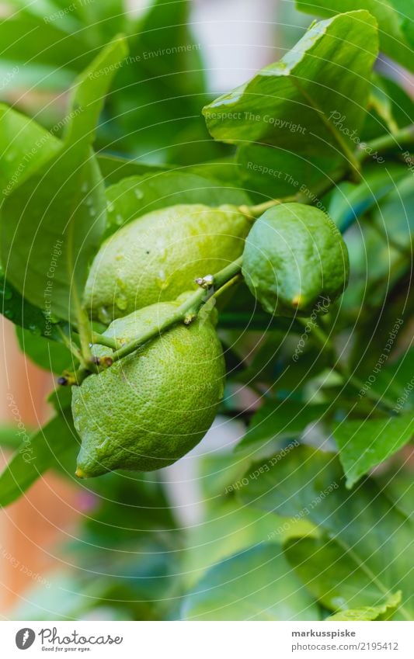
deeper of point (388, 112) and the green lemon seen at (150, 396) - point (388, 112)
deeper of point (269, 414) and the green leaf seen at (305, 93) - point (269, 414)
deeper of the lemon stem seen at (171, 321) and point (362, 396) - point (362, 396)
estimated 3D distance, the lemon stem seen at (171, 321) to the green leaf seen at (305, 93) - 11.6 cm
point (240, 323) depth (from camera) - 49.6 cm
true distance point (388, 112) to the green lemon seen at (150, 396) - 25.0 cm
